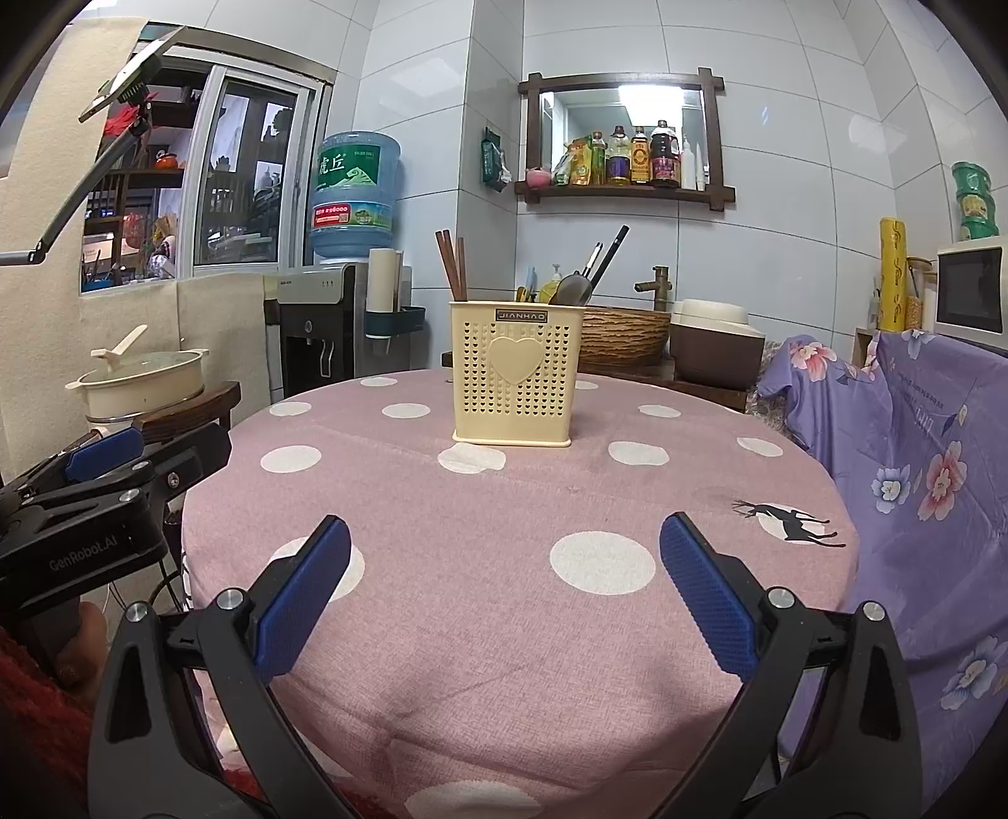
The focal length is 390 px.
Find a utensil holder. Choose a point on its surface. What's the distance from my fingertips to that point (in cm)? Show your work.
Where the fingertips would meet: pixel (508, 514), depth ≈ 12.9 cm
Utensil holder: pixel (516, 353), depth ≈ 39.7 cm
Ahead = object depth − fingertip depth = 39.7 − 12.9 = 26.8 cm
Right of the fingertips ≈ 1.0 cm
Down from the fingertips ≈ -9.1 cm
Total distance = √(ahead² + right² + down²) = √(26.8² + 1.0² + (-9.1)²) = 28.3 cm
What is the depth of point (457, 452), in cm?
40.3
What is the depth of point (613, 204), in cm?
117.4
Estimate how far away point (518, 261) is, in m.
1.38
